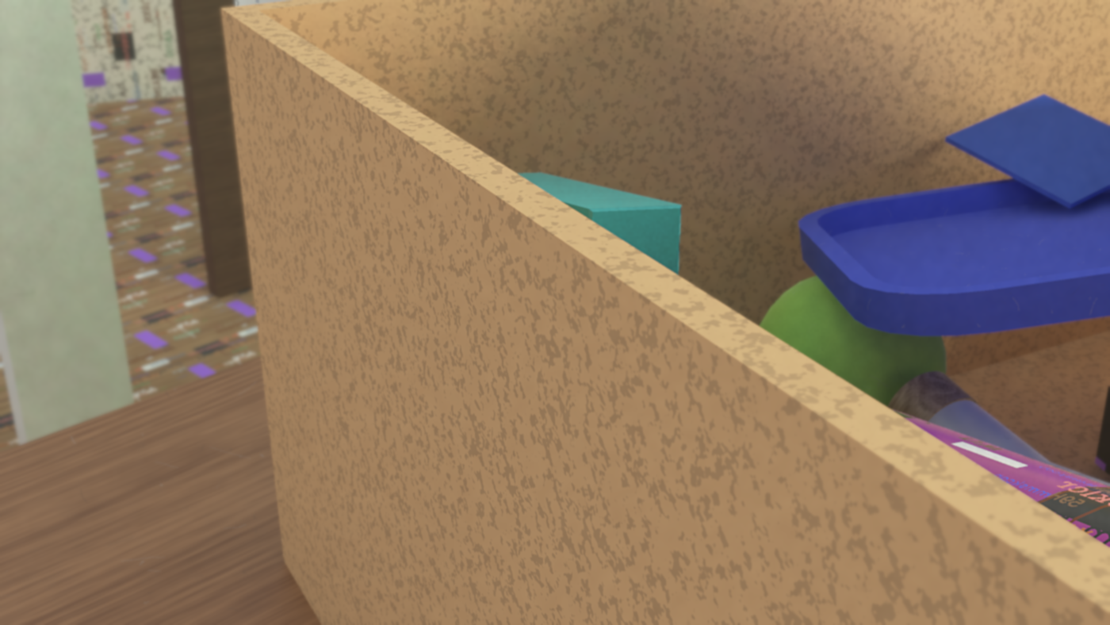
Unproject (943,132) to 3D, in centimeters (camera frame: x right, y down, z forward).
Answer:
(17.5, -8.1, 61.2)

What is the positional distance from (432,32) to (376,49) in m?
0.02

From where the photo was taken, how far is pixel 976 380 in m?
0.67

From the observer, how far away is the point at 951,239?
0.53 metres

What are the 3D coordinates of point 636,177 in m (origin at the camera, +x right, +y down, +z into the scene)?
(0.032, -0.054, 0.543)

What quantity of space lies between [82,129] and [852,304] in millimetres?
1451

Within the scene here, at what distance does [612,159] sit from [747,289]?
9.8 cm

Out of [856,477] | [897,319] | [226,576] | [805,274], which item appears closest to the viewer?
[856,477]

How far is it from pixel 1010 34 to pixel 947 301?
0.24 meters

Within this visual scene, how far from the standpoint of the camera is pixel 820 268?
0.51m

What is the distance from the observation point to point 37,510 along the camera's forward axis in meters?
0.58

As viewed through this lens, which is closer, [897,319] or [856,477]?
[856,477]

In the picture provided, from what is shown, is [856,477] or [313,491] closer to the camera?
[856,477]

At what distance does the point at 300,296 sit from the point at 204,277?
2.09 m

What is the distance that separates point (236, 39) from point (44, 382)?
145.6cm

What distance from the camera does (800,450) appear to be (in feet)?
0.65

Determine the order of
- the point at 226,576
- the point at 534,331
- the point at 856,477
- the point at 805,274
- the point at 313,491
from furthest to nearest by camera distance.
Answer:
1. the point at 805,274
2. the point at 226,576
3. the point at 313,491
4. the point at 534,331
5. the point at 856,477

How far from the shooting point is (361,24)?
46.6cm

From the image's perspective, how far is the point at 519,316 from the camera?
280mm

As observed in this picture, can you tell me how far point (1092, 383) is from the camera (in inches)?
26.20

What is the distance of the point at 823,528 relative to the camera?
19.7 centimetres

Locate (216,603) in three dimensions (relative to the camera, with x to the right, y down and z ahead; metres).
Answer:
(-0.129, 0.111, 0.517)
